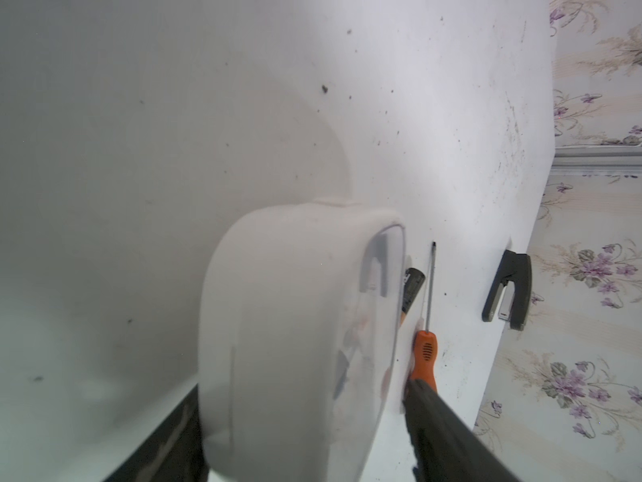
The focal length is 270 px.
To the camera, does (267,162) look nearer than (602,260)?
Yes

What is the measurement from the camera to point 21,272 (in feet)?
0.213

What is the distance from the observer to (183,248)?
91 mm

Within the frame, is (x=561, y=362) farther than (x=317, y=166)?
Yes

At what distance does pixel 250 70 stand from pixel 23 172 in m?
0.071

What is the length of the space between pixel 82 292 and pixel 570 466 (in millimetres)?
731

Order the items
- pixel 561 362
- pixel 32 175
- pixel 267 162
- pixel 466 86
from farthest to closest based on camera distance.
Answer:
pixel 561 362
pixel 466 86
pixel 267 162
pixel 32 175

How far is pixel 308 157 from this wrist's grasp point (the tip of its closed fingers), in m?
0.089

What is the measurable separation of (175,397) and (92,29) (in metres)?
0.111

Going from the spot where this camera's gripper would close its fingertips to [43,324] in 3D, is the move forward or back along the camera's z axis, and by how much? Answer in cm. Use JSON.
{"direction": "back", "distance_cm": 2.6}

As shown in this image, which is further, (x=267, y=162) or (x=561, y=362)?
(x=561, y=362)

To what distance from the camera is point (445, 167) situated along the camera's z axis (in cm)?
23.1

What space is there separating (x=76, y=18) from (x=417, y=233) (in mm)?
210

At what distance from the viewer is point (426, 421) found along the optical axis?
7.7 centimetres

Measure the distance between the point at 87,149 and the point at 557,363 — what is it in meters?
0.736

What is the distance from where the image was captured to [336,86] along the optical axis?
12.7 cm

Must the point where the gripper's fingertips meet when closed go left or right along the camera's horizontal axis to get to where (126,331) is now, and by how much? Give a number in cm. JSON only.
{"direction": "left", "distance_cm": 5.9}

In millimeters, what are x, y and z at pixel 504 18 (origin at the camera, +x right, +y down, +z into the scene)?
(175, -200, 267)

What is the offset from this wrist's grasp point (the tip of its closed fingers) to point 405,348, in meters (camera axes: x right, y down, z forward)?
(0.077, 0.037, 0.143)

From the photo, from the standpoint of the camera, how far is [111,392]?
0.278 ft

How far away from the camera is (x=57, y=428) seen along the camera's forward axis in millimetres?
77

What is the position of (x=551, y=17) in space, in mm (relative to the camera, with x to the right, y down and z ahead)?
(357, -324, 434)

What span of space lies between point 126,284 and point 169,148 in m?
0.042

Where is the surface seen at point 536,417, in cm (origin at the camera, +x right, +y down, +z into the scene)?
(40.4, 31.0, 53.0)

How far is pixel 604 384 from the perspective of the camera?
19.57 inches

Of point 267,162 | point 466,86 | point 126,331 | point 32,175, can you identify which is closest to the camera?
point 32,175

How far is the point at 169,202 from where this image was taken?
0.085 m
